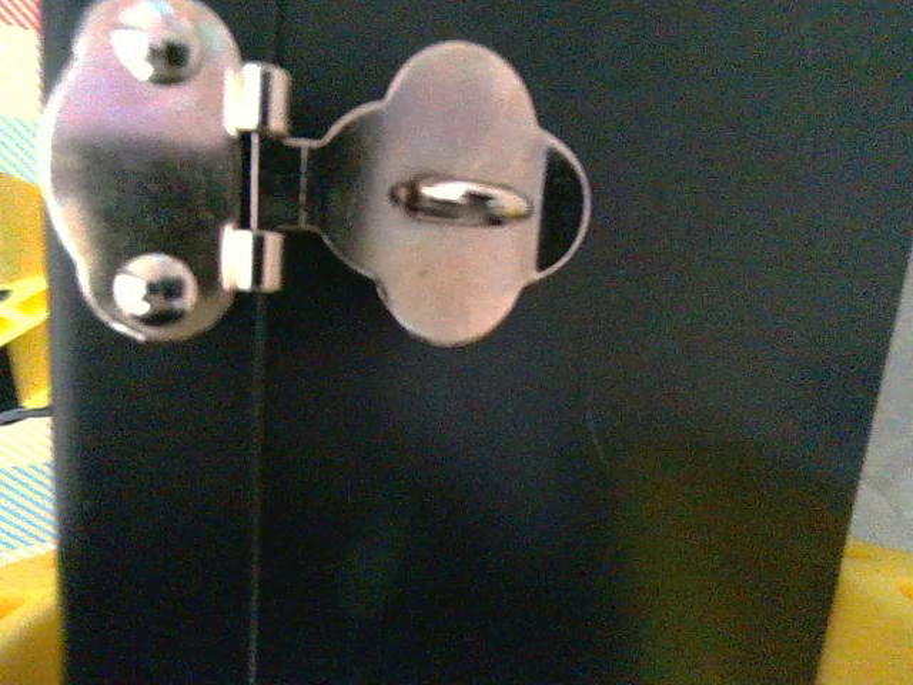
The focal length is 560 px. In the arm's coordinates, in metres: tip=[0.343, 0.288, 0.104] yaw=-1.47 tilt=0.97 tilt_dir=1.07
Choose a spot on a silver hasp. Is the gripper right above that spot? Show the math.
Silver hasp: at (437, 216)
Where the gripper would land: (458, 555)
Error right in the image ≈ 0.025 m (as if seen from straight overhead; perspective puts the point's pixel left of the landing spot)
Error up in the image ≈ 0.049 m
Image right, in the arm's axes = (cos(yaw), sin(yaw)) = (cos(-1.47), sin(-1.47)) = (0.101, -0.995)
Image up, in the arm's axes = (-sin(yaw), cos(yaw)) = (0.995, 0.101)
Move = error right · image right + error up · image up = 0.025 · (0.101, -0.995) + 0.049 · (0.995, 0.101) = (0.051, -0.020) m
Goal = tip + move = (0.343, 0.288) + (0.051, -0.020) = (0.394, 0.268) m
Length of the move = √(0.051² + (-0.020)²) = 0.055 m
Lined up (within 0.02 m)? 0.055 ≥ 0.02, so no
